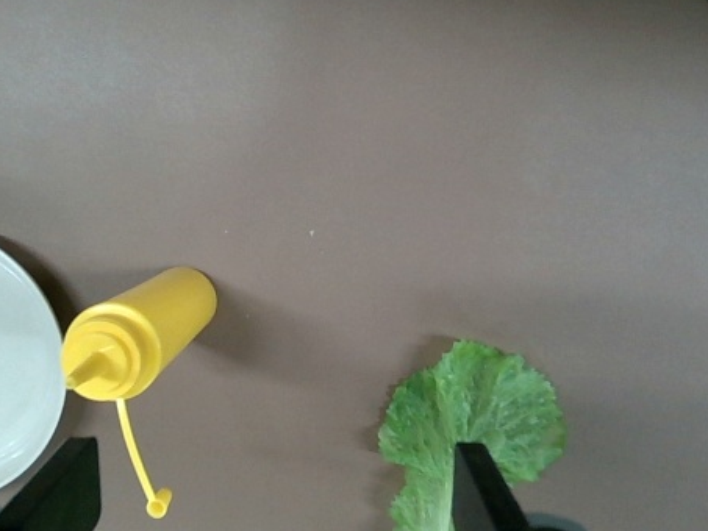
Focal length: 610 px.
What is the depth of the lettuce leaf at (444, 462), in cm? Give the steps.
Real span ≈ 14.3 cm
Endpoints: (394, 525), (526, 362)
Span in the image = √((526 - 394)² + (525 - 362)²) = 210 px
Distance = focal length · real span / span in the image = 610 · 14.3 / 210 = 41.5 cm
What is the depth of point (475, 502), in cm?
12.5
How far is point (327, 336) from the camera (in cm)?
42.3
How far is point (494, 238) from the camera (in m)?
0.412
